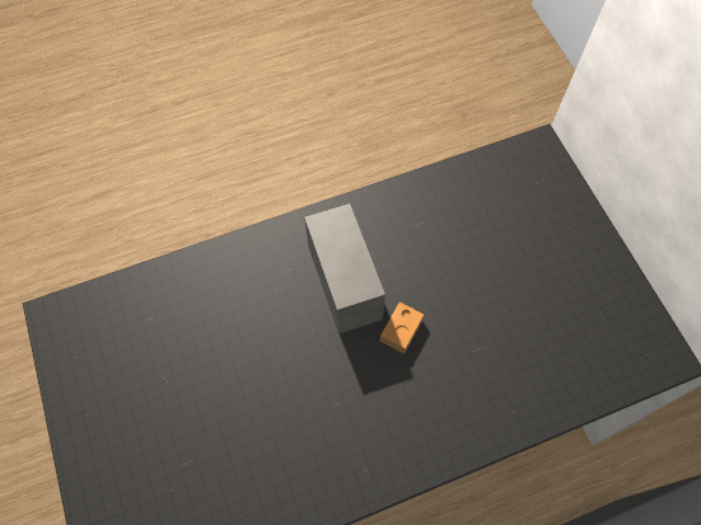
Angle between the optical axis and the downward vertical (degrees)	24
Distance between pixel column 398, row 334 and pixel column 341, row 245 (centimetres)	18
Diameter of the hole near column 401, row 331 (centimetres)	2
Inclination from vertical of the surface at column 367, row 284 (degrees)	90
